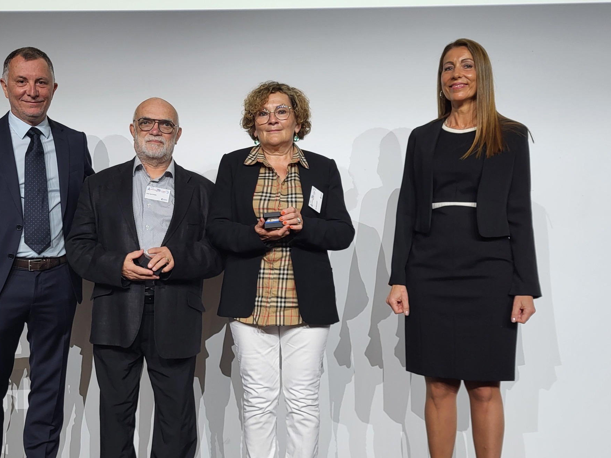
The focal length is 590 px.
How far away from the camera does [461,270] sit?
217 centimetres

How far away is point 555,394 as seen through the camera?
10.1 ft

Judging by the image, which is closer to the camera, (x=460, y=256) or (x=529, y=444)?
(x=460, y=256)

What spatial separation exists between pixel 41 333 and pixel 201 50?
5.34 feet

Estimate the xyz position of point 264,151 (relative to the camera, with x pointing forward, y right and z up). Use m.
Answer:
(2.36, -0.16, 0.31)

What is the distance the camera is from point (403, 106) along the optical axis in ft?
10.1

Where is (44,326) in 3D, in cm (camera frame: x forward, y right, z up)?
(226, -102, -38)

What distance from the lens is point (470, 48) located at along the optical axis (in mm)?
2217

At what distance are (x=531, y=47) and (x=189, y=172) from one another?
1896mm

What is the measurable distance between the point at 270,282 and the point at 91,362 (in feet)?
4.32

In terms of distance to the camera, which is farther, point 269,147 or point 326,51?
point 326,51

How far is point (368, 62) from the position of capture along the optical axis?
308 centimetres

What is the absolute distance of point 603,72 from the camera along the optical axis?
10.2 feet

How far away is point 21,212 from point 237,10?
4.96ft

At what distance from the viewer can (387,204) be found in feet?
10.1

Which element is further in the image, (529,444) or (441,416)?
(529,444)

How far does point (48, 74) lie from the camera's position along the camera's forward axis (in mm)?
2319

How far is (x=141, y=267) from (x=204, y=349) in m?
0.97

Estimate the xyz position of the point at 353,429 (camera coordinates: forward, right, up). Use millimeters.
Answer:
(3041, 242, -1018)

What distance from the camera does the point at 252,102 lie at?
7.70 ft

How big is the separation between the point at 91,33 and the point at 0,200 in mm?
1223
